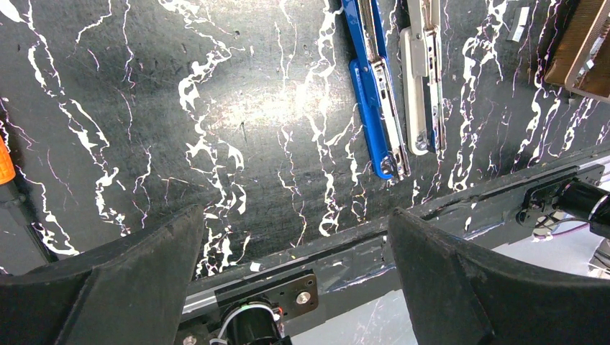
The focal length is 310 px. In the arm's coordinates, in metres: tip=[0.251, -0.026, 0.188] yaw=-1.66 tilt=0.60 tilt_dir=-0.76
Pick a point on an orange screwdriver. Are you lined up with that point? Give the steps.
Orange screwdriver: pixel (16, 205)
Where the gripper would land if lowered straight down: (226, 125)
Gap right in the picture ≈ -0.172 m
Gap up in the picture ≈ -0.043 m
Picture right, in the arm's axes = (cos(yaw), sin(yaw)) = (cos(-1.66), sin(-1.66)) = (-0.089, -0.996)
Picture up, in the arm's axes = (-sin(yaw), cos(yaw)) = (0.996, -0.089)
Move = gap right * picture right + gap up * picture up = -0.172 * (-0.089, -0.996) + (-0.043) * (0.996, -0.089) = (-0.028, 0.175) m
Goal = tip + move = (0.251, -0.026) + (-0.028, 0.175) = (0.223, 0.149) m
Length of the move = sqrt((-0.028)^2 + 0.175^2) = 0.177 m
Lined up (within 0.02 m)? 0.177 >= 0.02, so no
